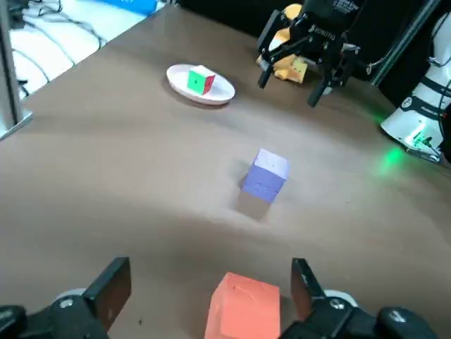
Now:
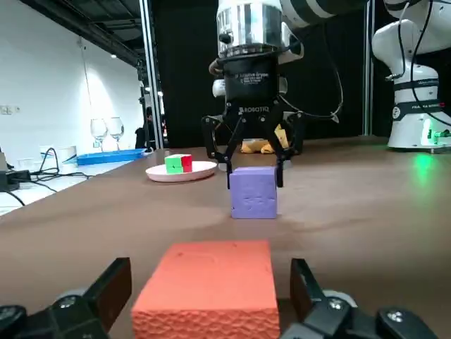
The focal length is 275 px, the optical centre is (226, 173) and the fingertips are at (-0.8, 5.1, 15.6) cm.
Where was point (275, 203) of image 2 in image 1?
[276, 195]
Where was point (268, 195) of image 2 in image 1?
[274, 189]
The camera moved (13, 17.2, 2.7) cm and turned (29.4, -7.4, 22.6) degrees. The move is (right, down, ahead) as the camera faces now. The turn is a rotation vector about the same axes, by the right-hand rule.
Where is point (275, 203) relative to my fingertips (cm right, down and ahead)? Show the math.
Match in image 1: (276, 195)
Lens distortion: small
With the camera's turn undone = (276, 195) rotated by (-29.4, 7.4, -22.6) degrees = (364, 322)
Shift in y = 322 − 203 = 119 px
Pixels from centre = 322 − 173 = 149 px
Depth = (focal length × move down − pixels from centre × move ahead) ÷ shift = (275 × 17.2 − 149 × 2.7) ÷ 119 = (4730 − 402.3) ÷ 119 = 4327.7 ÷ 119 = 36.4 cm
Right of the camera = (x − centre x) × depth ÷ focal length = (275 − 226) × 36.4 ÷ 275 = 6.5 cm
Down from the camera = (y − centre y) × depth ÷ focal length = (203 − 173) × 36.4 ÷ 275 = 4.0 cm
From the fingertips = (right, down, depth) − fingertips = (6.5, 4.0, 36.4) − (-0.8, 5.1, 15.6) = (7.3, -1.1, 20.8) cm
Between the fingers? no
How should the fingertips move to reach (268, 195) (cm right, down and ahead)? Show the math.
Match in image 1: (274, 189)
Lens distortion: small
With the camera's turn undone = (274, 189) rotated by (-29.4, 7.4, -22.6) degrees = (357, 315)
Shift in y = 315 − 195 = 120 px
Pixels from centre = 315 − 173 = 142 px
Depth = (focal length × move down − pixels from centre × move ahead) ÷ shift = (275 × 17.2 − 142 × 2.7) ÷ 120 = (4730 − 383.4) ÷ 120 = 4346.6 ÷ 120 = 36.2 cm
Right of the camera = (x − centre x) × depth ÷ focal length = (268 − 226) × 36.2 ÷ 275 = 5.5 cm
Down from the camera = (y − centre y) × depth ÷ focal length = (195 − 173) × 36.2 ÷ 275 = 2.9 cm
From the fingertips = (right, down, depth) − fingertips = (5.5, 2.9, 36.2) − (-0.8, 5.1, 15.6) = (6.3, -2.2, 20.6) cm
Between the fingers? no
